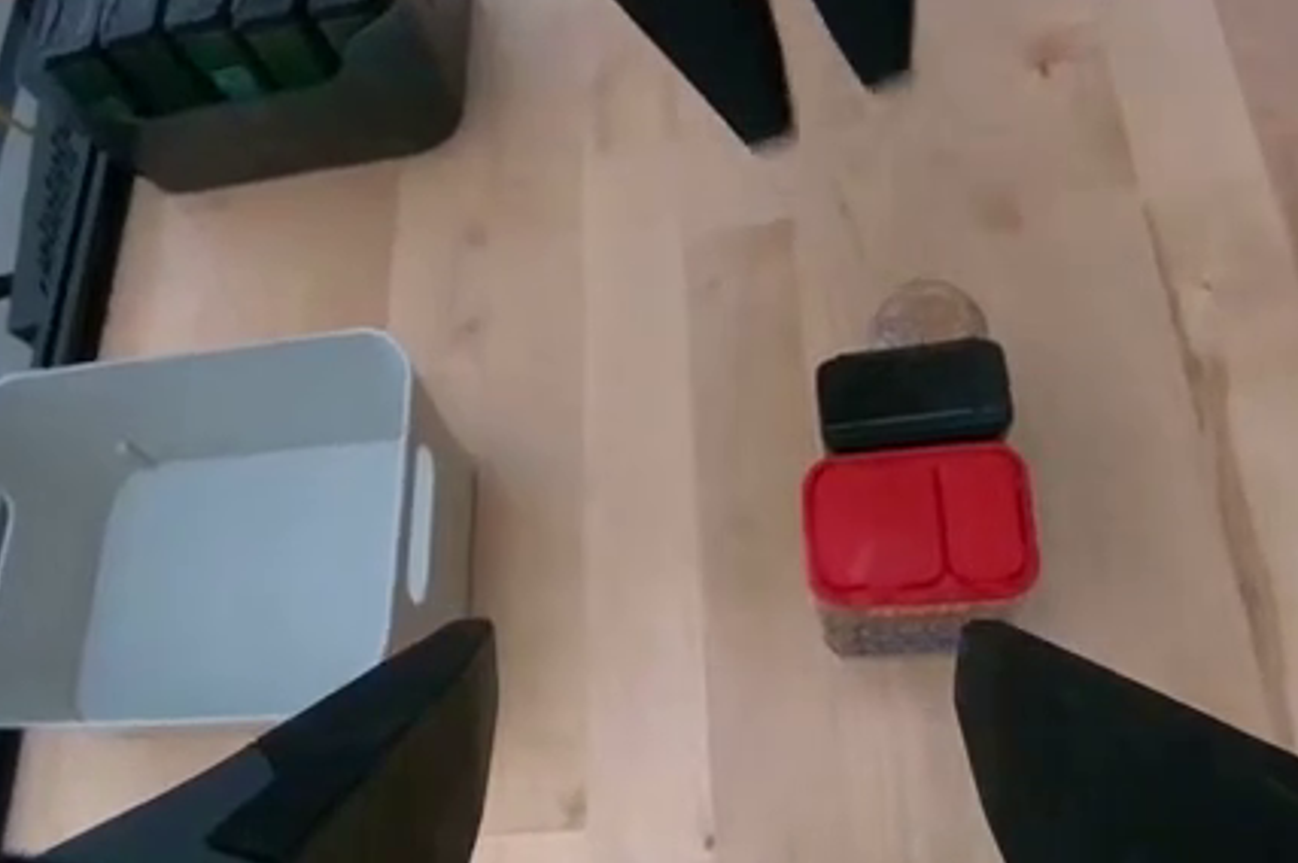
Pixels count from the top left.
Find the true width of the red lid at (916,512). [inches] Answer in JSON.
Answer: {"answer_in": 1.8}
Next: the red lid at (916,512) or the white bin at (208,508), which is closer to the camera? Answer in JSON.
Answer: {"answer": "red lid"}
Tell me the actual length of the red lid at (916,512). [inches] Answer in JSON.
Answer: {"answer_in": 2.5}
